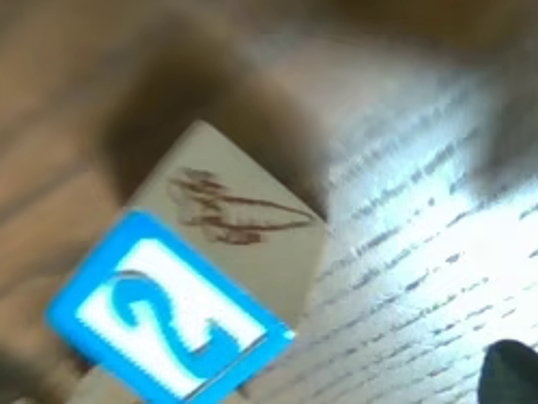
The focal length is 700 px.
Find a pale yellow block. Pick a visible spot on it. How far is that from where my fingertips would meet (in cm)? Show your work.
Where the fingertips would meet: at (218, 399), depth ≈ 9.5 cm
Pale yellow block: at (209, 192), depth ≈ 11.0 cm
Forward = object depth − fingertip depth = 11.0 − 9.5 = 1.5 cm
Right of the fingertips ≈ -0.1 cm
Down from the fingertips ≈ -2.7 cm
Distance = √(forward² + right² + down²) = √(1.5² + (-0.1)² + (-2.7)²) = 3.1 cm
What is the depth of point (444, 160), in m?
0.110
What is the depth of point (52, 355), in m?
0.158
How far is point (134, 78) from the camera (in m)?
0.121
